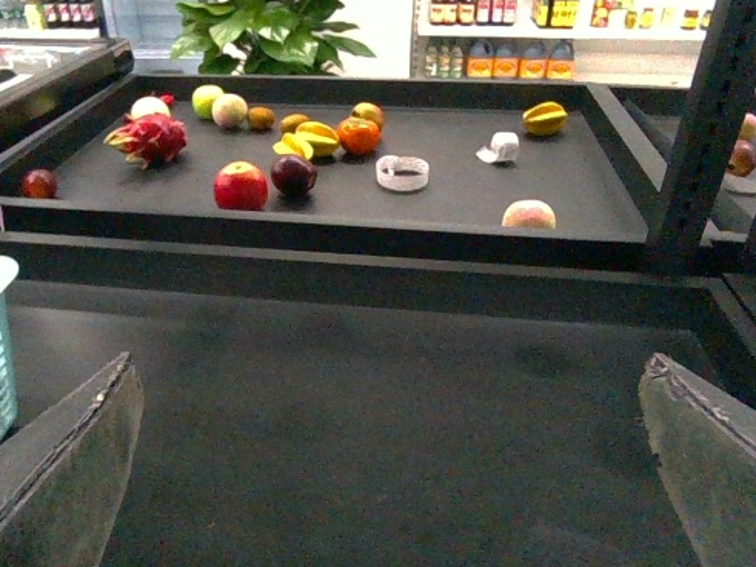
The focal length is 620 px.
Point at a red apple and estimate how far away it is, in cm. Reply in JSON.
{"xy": [239, 184], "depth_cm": 105.0}
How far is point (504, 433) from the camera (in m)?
0.636
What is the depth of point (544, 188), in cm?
111.7
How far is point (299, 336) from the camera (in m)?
0.775
